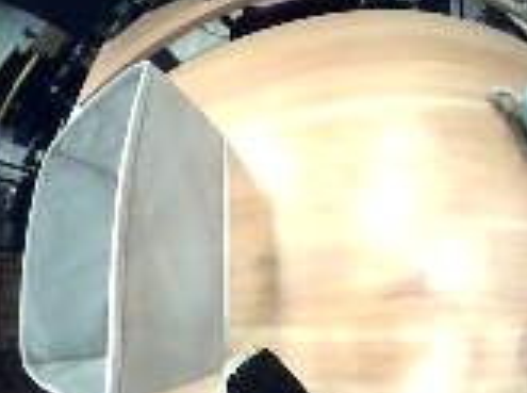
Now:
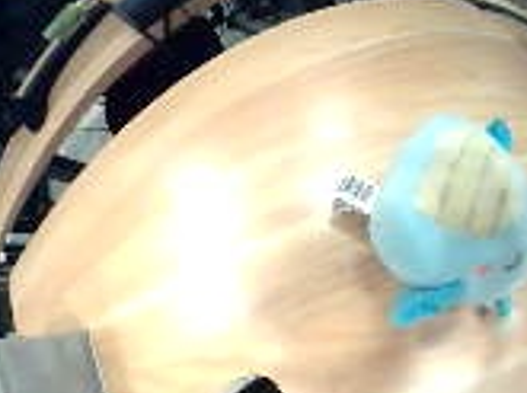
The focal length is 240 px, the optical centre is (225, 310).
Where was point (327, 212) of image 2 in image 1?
[485, 103]
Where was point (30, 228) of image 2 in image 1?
hidden
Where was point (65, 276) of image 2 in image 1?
[200, 100]
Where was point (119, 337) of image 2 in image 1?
[276, 138]
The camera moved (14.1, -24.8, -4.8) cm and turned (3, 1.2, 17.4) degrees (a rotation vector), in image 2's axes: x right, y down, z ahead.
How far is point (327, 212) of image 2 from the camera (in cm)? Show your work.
In image 1: (485, 103)
Lens distortion: too large to triangulate
Depth ≈ 18.3 cm
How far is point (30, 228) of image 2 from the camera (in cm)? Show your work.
In image 1: hidden, so can't triangulate
Depth ≈ 164.2 cm
